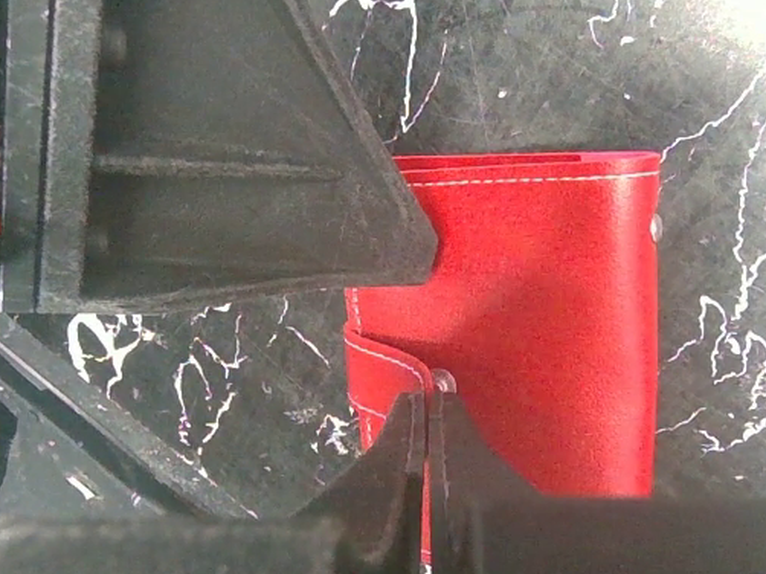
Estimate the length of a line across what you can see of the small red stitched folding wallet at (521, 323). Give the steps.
Real span: about 7.6 cm
Edges: (348, 322), (655, 324)
Apparent span = sqrt((655 - 348)^2 + (324 - 322)^2) = 307 px
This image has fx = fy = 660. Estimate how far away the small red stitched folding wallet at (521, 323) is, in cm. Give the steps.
Depth = focal length * real span / apparent span = 660 * 7.6 / 307 = 16.3 cm
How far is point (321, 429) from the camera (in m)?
0.206
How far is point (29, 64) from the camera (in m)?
0.080
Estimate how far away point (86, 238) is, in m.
0.098
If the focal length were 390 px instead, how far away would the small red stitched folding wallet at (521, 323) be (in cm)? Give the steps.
Depth = focal length * real span / apparent span = 390 * 7.6 / 307 = 9.7 cm
